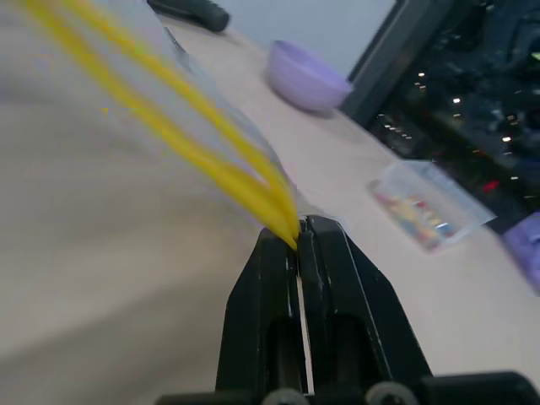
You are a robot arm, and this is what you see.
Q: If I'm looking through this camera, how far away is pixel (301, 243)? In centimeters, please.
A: 7.9 cm
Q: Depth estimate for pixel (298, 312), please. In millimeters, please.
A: 65 mm
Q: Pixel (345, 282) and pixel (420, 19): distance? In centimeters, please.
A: 82.5 cm
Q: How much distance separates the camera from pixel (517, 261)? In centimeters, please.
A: 41.2 cm
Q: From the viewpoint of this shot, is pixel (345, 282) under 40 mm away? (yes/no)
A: No
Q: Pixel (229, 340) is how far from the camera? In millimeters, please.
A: 61 mm
